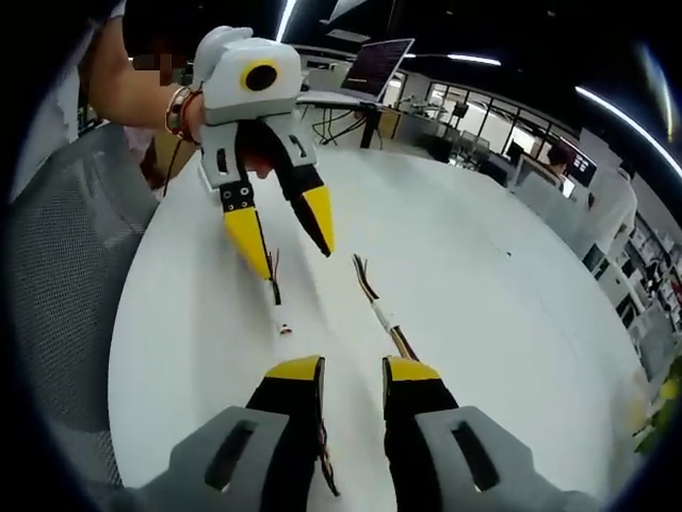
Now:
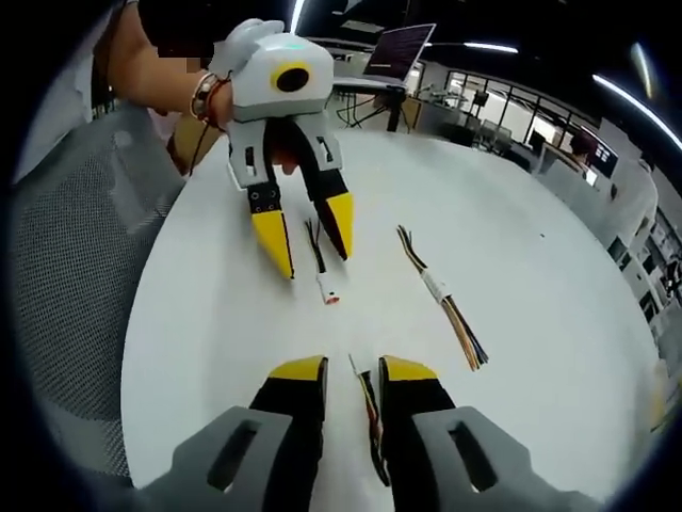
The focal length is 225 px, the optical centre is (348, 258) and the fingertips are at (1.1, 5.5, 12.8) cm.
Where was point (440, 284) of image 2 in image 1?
[389, 315]
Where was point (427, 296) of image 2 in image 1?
[377, 325]
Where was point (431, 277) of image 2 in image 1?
[380, 309]
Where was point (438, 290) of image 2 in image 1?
[386, 321]
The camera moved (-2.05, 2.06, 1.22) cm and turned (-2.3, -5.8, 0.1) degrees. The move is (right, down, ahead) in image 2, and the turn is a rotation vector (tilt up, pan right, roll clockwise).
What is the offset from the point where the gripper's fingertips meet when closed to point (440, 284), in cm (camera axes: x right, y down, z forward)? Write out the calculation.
In image 1: (389, 315)
Lens distortion: too large to triangulate
Estimated depth ≈ 18.0 cm
Right of the camera ≈ 7.8 cm
Down from the camera ≈ 2.2 cm
From the fingertips = (right, down, depth) - fingertips = (7.8, 2.2, 18.0) - (1.1, 5.5, 12.8) = (6.7, -3.3, 5.2) cm
Between the fingers? no
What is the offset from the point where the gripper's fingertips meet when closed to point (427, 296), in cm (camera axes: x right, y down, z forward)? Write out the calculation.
In image 1: (377, 325)
Lens distortion: too large to triangulate
Estimated depth ≈ 18.3 cm
Right of the camera ≈ 6.8 cm
Down from the camera ≈ 3.2 cm
From the fingertips = (right, down, depth) - fingertips = (6.8, 3.2, 18.3) - (1.1, 5.5, 12.8) = (5.7, -2.3, 5.5) cm
Between the fingers? no
